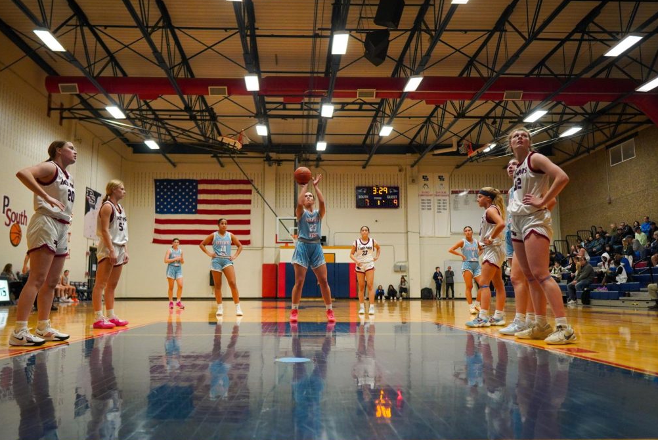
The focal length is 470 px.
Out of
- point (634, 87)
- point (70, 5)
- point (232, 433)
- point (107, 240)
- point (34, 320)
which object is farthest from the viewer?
point (634, 87)

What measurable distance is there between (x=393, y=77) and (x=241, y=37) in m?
5.12

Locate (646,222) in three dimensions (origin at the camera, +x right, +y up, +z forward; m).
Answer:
(11.06, -0.08, 16.78)

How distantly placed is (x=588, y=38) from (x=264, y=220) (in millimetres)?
15088

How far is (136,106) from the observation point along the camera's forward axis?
1903 cm

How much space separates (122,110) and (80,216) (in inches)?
214

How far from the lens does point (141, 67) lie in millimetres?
15872

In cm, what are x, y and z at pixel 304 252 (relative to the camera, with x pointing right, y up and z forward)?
(-39, -50, 718)

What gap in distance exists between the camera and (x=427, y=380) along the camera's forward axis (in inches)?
104

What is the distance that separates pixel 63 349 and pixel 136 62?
14.0 metres

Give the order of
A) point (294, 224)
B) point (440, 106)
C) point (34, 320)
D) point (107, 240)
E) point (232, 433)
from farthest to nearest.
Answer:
point (294, 224) → point (440, 106) → point (34, 320) → point (107, 240) → point (232, 433)

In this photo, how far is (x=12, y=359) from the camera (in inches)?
127

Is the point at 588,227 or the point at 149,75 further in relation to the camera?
the point at 588,227

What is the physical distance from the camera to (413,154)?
2406 centimetres

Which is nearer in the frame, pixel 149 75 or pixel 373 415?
pixel 373 415

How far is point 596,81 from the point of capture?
15134mm

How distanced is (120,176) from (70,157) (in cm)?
1961

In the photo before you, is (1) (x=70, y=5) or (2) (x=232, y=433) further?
(1) (x=70, y=5)

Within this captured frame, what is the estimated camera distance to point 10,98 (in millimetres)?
13440

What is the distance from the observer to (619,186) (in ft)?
64.6

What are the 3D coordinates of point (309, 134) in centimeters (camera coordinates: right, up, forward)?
(-93, 399, 2185)

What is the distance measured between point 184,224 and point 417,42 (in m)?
14.6

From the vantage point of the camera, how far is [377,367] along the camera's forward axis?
10.1ft
